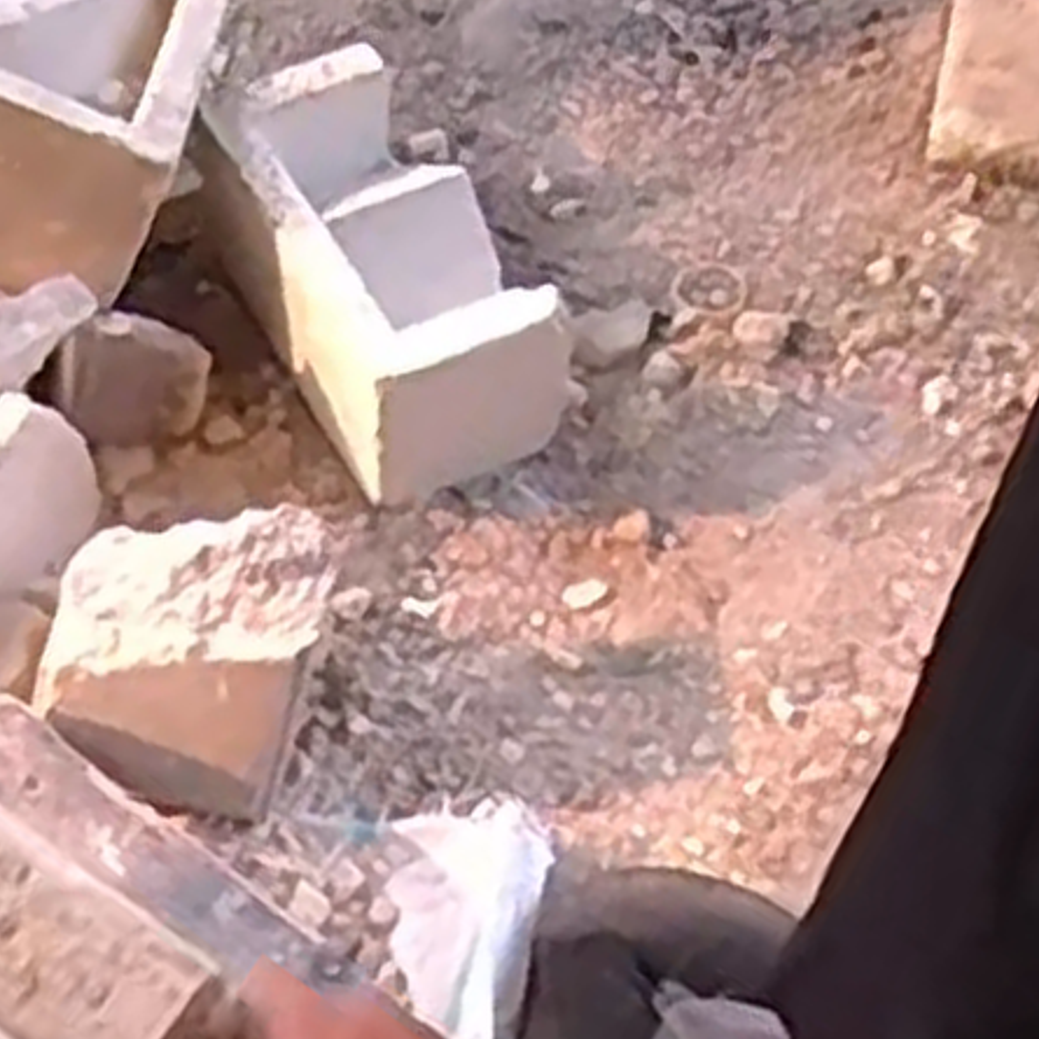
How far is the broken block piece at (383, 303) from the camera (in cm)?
87.8
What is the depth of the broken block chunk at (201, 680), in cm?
75.9
